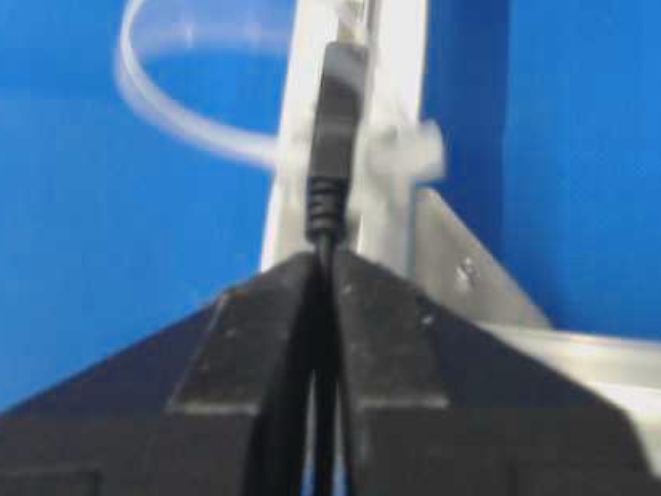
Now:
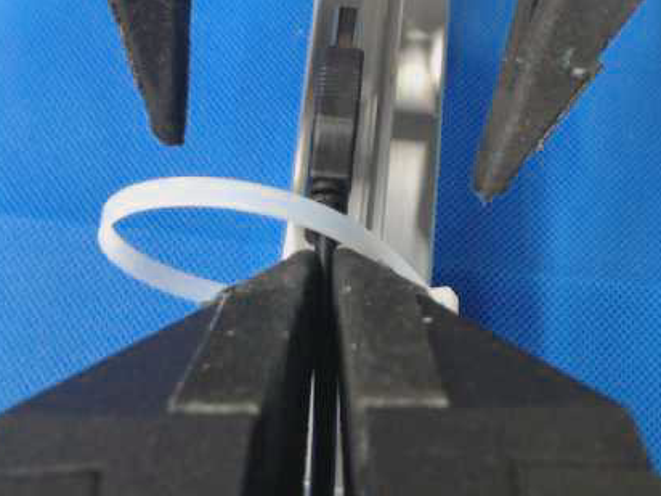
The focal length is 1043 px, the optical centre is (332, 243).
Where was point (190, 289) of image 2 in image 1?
[198, 129]
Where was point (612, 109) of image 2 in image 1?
[592, 3]
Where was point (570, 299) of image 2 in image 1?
[551, 170]
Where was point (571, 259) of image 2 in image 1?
[553, 135]
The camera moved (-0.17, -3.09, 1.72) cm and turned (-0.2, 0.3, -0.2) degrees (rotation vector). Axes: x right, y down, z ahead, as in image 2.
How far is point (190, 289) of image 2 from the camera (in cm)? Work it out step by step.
In image 1: (198, 129)
Lens distortion: small
Corrected for the turn = (198, 129) rotated by (0.2, -0.3, 0.2) degrees = (193, 125)
Shift in y = 125 - 289 = -164 px
Pixels from centre = 125 - 243 = -118 px
Depth = (focal length × move down - pixels from centre × move ahead) / shift = (1043 × (-3.09) - (-118) × 1.72) / (-164) = (-3222.87 - (-202.96)) / (-164) = -3019.91 / (-164) = 18.4 cm
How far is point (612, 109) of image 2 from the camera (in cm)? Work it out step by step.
In image 1: (592, 3)
Lens distortion: small
Corrected for the turn = (592, 3) rotated by (0.2, -0.3, 0.2) degrees = (587, 0)
Shift in y = 0 - 109 = -109 px
Pixels from centre = 0 - 243 = -243 px
Depth = (focal length × move down - pixels from centre × move ahead) / shift = (1043 × (-3.09) - (-243) × 1.72) / (-109) = (-3222.87 - (-417.96)) / (-109) = -2804.91 / (-109) = 25.7 cm
